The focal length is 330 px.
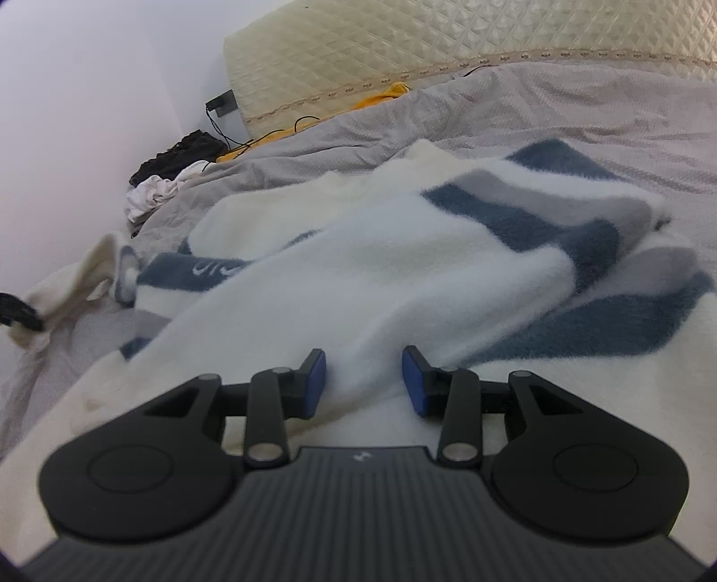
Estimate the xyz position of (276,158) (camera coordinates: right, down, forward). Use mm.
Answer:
(-180, -239, 615)

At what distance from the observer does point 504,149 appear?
46.8 cm

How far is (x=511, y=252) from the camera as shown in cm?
18.2

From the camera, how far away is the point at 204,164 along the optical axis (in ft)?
3.417

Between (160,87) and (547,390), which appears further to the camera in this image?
(160,87)

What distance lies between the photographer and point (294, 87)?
0.927 m

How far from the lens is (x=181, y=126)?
1.239m

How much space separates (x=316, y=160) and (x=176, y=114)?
1.114m

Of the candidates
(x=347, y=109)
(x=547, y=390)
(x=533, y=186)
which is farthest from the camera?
(x=347, y=109)

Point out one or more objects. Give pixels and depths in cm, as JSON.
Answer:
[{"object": "fluffy white sweater", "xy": [403, 250], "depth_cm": 20.9}, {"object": "grey bed cover", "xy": [582, 103], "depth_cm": 44.7}, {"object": "cream quilted headboard", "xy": [448, 45], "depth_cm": 73.0}]

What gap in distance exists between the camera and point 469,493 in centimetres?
4.6

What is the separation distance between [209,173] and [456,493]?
85.0 cm

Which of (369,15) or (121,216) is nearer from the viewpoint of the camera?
(369,15)

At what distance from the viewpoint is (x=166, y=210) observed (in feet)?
2.300

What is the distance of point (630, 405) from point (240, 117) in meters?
1.335

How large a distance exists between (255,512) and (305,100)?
3.608 feet

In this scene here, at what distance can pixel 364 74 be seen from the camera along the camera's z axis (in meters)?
0.846

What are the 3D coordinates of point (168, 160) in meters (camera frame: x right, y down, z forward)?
(-0.787, -0.465, 1.089)
